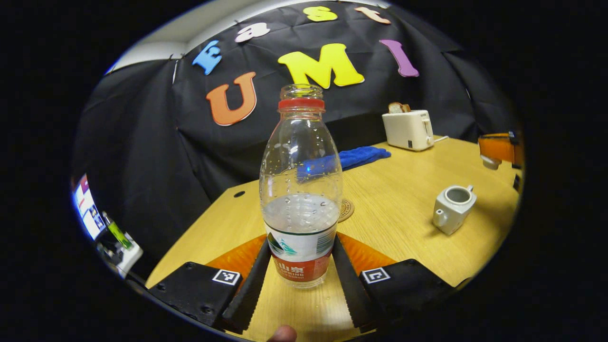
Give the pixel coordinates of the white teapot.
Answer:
(453,207)

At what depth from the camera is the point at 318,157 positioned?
0.294 feet

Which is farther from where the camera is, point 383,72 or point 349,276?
point 383,72

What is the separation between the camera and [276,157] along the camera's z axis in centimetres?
9.1

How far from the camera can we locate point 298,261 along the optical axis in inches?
4.05

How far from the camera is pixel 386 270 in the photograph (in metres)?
0.064

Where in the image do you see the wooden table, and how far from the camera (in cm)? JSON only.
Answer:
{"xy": [408, 180], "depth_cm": 29.8}

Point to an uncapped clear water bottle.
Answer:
(301, 190)

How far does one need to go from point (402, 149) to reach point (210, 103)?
0.916 m

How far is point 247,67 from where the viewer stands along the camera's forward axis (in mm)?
513

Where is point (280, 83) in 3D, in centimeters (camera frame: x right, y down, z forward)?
(-9.8, -43.4, 52.9)

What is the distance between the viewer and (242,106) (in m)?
0.570

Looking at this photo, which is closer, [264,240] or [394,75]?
[264,240]

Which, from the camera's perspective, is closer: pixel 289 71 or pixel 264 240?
pixel 264 240

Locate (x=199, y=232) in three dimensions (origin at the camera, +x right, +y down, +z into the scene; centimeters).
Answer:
(-29.1, 18.5, 32.2)

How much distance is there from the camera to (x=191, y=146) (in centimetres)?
62.5

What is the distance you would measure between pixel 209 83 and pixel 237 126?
1.229 ft

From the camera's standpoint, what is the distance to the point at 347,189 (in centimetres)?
34.9

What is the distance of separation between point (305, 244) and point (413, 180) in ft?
1.049

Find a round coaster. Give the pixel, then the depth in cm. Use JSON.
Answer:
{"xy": [346, 209], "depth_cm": 27.2}

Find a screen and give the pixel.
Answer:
(88, 209)

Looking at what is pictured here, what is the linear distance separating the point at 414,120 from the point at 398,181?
0.304 m
